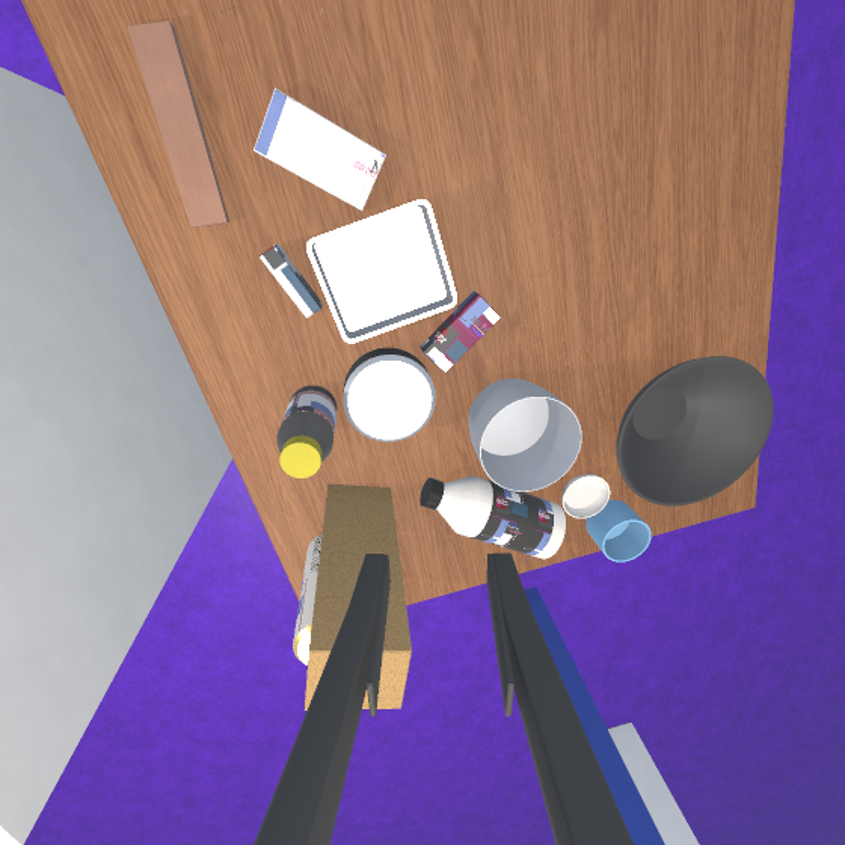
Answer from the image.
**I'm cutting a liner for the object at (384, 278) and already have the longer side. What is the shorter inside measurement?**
8.0 centimetres.

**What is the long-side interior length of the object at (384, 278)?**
9.6 centimetres.

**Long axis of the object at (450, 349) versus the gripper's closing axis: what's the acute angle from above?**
44 degrees.

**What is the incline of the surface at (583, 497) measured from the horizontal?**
0 degrees.

